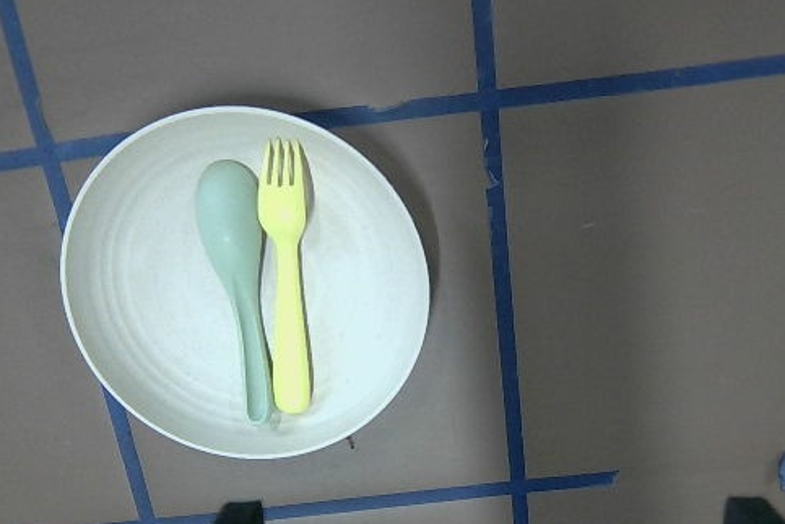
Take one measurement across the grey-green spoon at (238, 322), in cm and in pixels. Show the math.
Physical size ≈ 14.7 cm
Opposite edges: (223, 160), (248, 416)
Size in pixels = √((248 − 223)² + (416 − 160)²) = 257 px
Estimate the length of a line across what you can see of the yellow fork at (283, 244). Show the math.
Physical size ≈ 15.6 cm
Opposite edges: (280, 140), (288, 412)
Size in pixels = √((288 − 280)² + (412 − 140)²) = 272 px
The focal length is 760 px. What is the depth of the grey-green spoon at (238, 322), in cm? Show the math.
Depth = focal length × physical size ÷ size in pixels = 760 × 14.7 ÷ 257 = 43.5 cm
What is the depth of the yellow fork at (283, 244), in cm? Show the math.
Depth = focal length × physical size ÷ size in pixels = 760 × 15.6 ÷ 272 = 43.6 cm
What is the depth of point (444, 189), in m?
0.422
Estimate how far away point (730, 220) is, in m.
0.428
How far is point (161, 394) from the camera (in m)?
0.451
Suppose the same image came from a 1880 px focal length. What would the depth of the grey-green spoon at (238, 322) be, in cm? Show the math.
Depth = focal length × physical size ÷ size in pixels = 1880 × 14.7 ÷ 257 = 107.5 cm
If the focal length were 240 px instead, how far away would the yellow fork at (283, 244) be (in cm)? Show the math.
Depth = focal length × physical size ÷ size in pixels = 240 × 15.6 ÷ 272 = 13.8 cm
